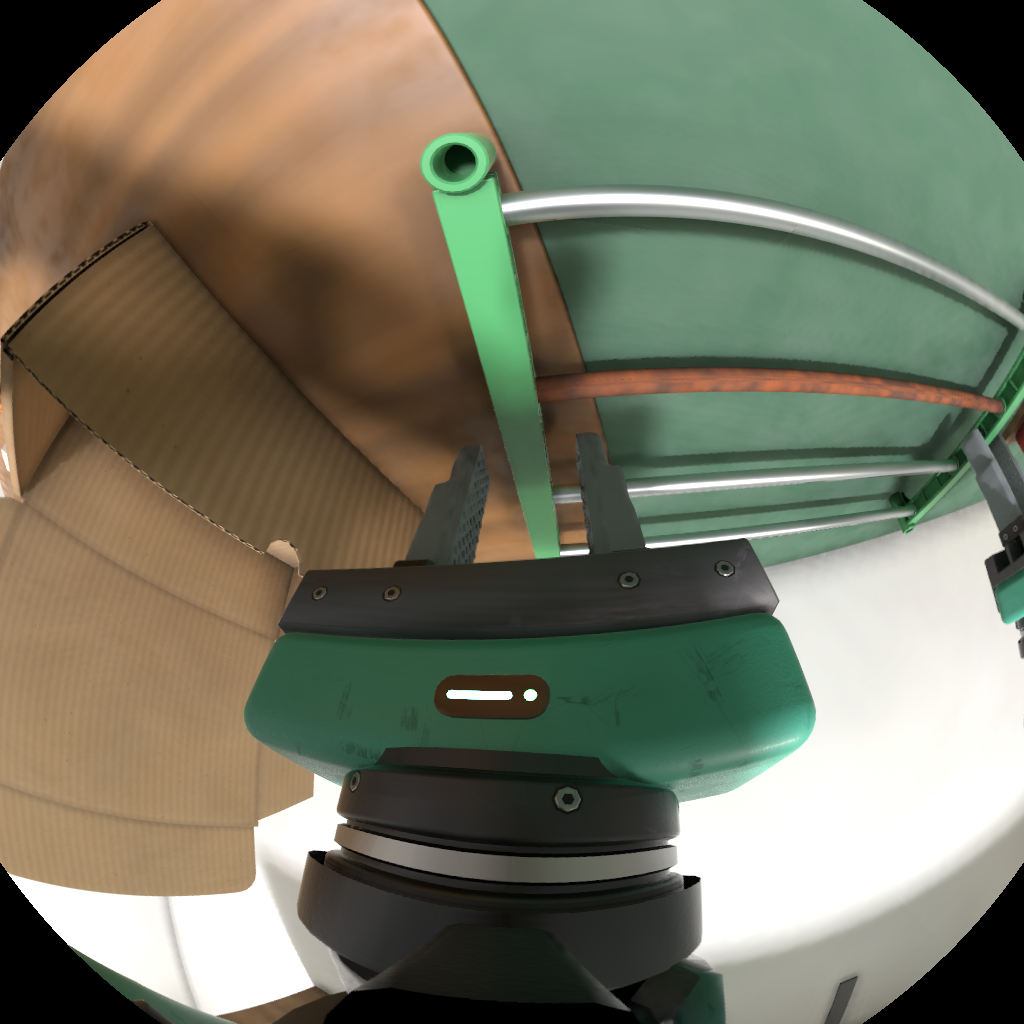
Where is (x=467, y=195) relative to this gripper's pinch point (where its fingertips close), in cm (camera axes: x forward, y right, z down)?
(-9.4, -1.9, -5.5)

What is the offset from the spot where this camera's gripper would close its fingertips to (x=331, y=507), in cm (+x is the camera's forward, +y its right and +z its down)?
(1.2, -10.0, 2.1)

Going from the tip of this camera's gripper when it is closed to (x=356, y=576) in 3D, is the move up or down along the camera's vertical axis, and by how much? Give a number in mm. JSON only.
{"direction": "down", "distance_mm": 39}

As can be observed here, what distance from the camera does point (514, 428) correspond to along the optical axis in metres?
0.142

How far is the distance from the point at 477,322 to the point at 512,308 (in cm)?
1.2

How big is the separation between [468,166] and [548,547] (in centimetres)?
19.9

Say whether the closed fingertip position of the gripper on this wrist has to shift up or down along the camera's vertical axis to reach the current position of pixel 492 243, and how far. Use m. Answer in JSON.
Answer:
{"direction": "up", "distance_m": 0.047}

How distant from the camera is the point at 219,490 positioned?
113 millimetres

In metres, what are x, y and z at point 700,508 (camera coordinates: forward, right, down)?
(0.256, 0.141, -0.003)

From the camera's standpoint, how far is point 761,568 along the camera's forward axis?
2.56 inches

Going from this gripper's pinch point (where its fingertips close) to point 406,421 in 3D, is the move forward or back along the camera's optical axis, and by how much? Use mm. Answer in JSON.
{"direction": "forward", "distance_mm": 24}

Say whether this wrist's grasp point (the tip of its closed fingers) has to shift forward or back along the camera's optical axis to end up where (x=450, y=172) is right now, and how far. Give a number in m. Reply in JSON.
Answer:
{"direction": "back", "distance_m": 0.093}

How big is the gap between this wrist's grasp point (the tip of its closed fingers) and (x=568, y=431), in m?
0.042

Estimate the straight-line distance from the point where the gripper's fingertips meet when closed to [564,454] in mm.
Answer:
52

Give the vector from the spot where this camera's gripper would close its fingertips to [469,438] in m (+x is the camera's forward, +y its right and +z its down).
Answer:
(0.036, -0.031, -0.016)

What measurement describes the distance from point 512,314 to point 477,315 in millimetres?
10

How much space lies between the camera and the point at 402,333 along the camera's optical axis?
5.56 inches

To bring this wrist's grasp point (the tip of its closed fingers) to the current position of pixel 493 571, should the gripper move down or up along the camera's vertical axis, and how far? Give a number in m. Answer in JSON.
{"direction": "down", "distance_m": 0.036}

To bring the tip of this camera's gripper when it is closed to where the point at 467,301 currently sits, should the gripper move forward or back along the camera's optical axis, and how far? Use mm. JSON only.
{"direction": "back", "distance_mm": 67}

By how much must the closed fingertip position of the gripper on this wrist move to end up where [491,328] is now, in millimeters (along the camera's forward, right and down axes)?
(-58, -15, -32)
